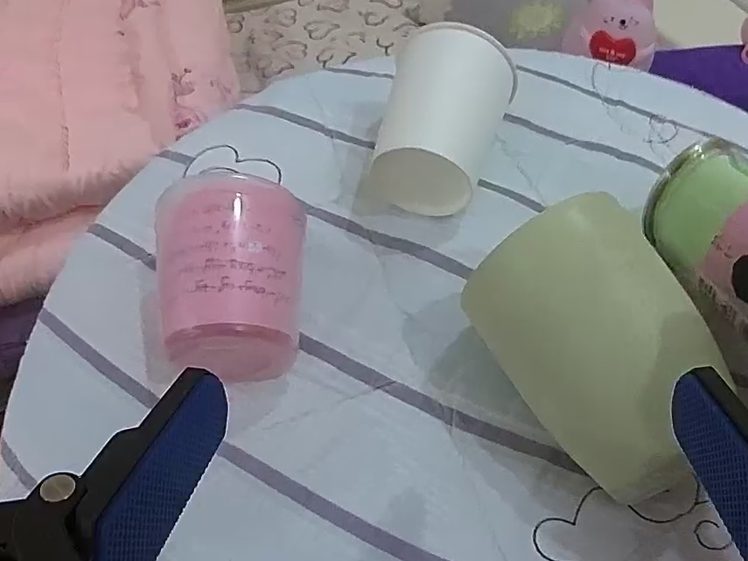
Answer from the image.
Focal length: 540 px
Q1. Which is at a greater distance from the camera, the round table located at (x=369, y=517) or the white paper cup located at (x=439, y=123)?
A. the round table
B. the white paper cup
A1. B.

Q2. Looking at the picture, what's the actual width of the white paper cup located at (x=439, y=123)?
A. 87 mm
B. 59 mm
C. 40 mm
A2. B.

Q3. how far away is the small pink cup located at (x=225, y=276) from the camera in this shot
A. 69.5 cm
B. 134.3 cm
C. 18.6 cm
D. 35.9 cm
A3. C.

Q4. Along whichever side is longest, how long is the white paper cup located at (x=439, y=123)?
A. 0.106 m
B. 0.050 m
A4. A.

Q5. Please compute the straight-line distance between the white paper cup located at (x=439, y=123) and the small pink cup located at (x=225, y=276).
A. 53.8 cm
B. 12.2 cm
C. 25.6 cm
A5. B.

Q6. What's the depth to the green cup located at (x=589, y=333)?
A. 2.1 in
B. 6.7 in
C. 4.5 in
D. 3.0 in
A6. B.

